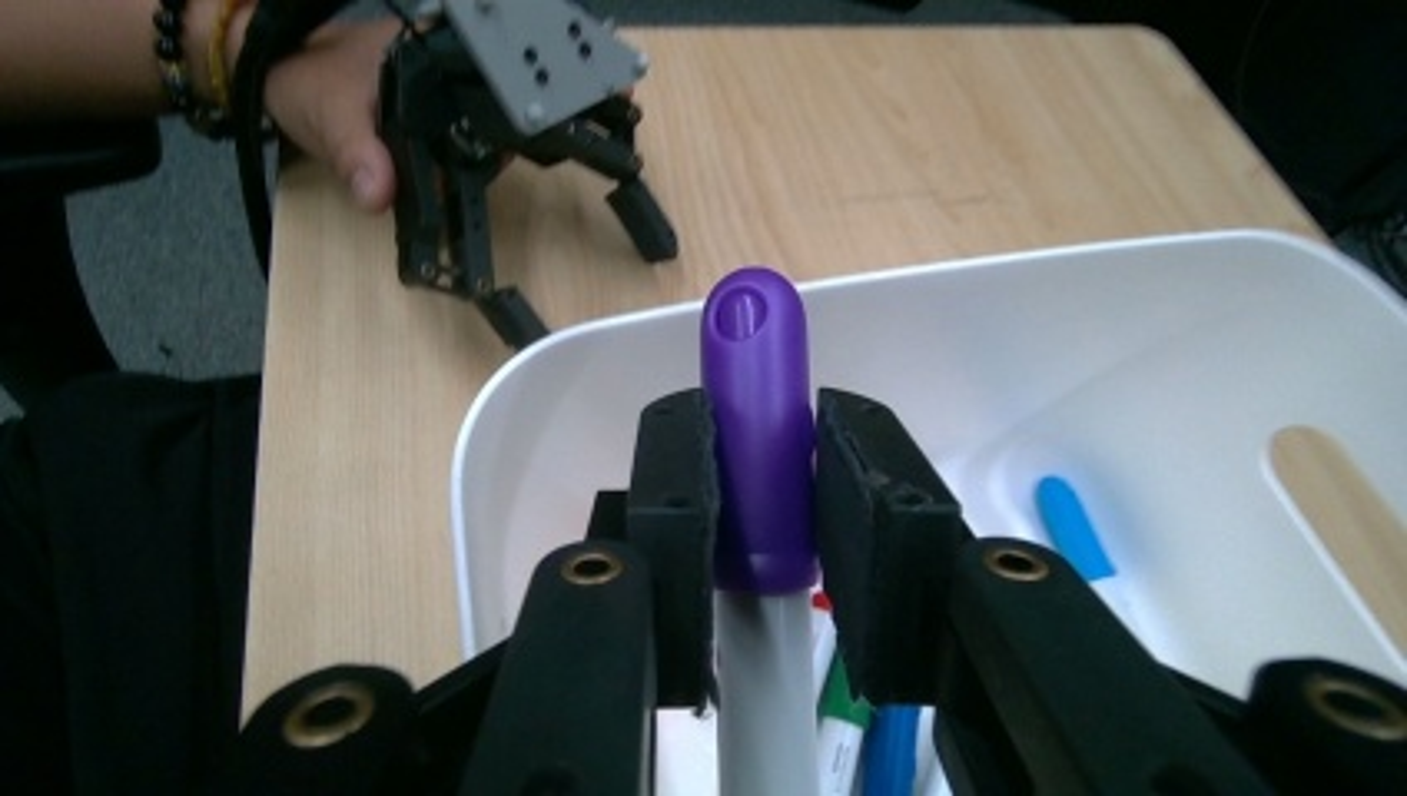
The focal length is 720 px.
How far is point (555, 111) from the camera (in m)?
0.24
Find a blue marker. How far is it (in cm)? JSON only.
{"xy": [1063, 512], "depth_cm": 30.1}
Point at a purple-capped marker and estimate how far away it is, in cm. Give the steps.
Location: (754, 316)
Endpoints: (749, 270), (768, 591)
Size in the image = sqrt((768 - 749)^2 + (591 - 270)^2) = 322 px
Real size: about 4.7 cm
Depth = focal length * real size / size in the image = 720 * 4.7 / 322 = 10.5 cm
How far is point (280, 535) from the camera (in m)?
0.27
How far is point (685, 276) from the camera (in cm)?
35.7
